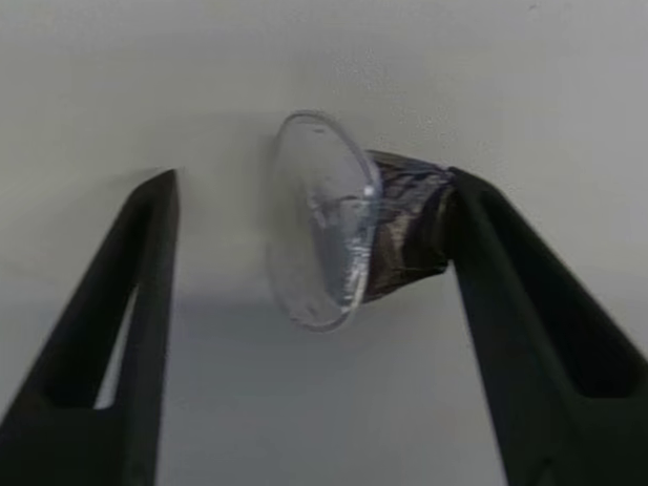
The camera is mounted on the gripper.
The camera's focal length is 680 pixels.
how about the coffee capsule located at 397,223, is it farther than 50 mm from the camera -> yep
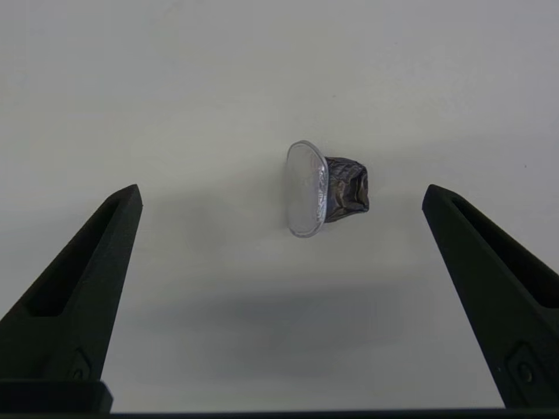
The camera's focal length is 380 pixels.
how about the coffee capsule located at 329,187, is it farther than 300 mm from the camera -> nope
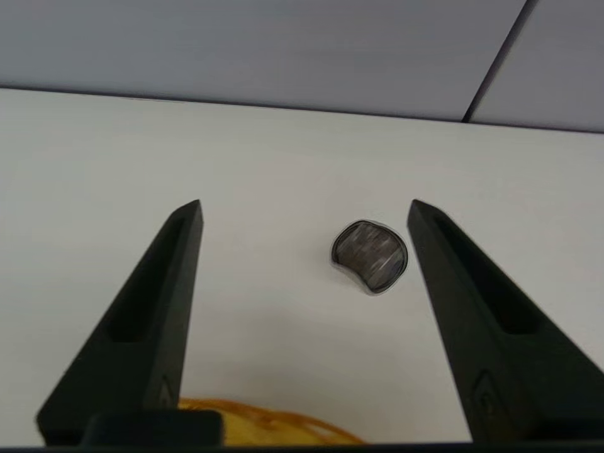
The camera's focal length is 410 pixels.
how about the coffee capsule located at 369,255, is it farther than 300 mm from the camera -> nope
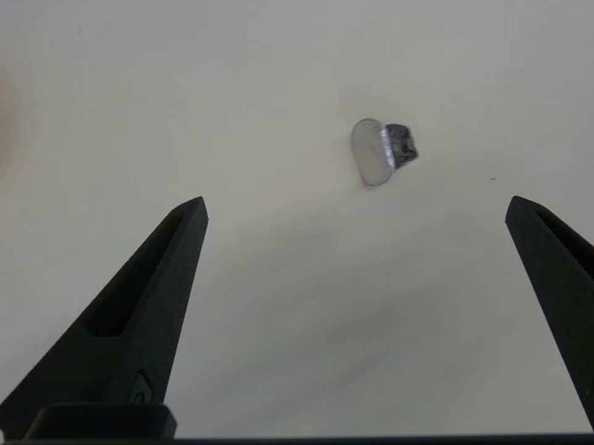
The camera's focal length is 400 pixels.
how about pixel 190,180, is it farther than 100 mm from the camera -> yep
